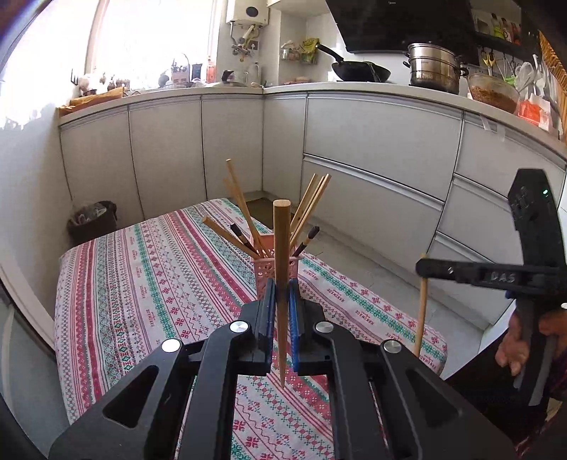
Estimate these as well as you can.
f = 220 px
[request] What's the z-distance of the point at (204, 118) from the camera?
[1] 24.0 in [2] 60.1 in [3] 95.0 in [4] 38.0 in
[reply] 4
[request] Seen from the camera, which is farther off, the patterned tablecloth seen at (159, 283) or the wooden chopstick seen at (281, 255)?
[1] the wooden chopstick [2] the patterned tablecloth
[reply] 2
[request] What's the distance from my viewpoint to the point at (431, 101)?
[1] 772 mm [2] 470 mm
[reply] 2
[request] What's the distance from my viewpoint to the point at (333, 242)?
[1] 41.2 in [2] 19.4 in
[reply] 1
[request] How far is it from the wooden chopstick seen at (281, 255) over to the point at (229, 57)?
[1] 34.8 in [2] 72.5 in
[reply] 2
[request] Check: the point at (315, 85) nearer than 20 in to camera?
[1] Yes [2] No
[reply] 2
